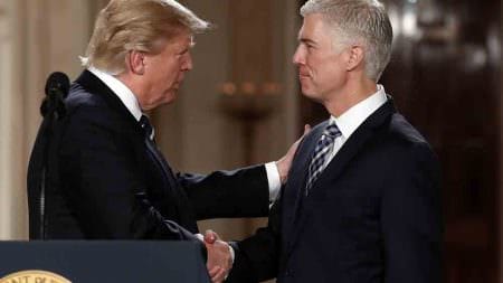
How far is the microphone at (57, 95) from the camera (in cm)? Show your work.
Edges: (60, 71), (50, 116)
Physical size across the view ≈ 10.0 cm
Size in pixels = √((60 − 50)² + (116 − 71)²) = 46 px
Focal length ≈ 4400 px
Distance from the camera = focal length × physical size / size in pixels = 4400 × 10.0 / 46 = 956.5 cm
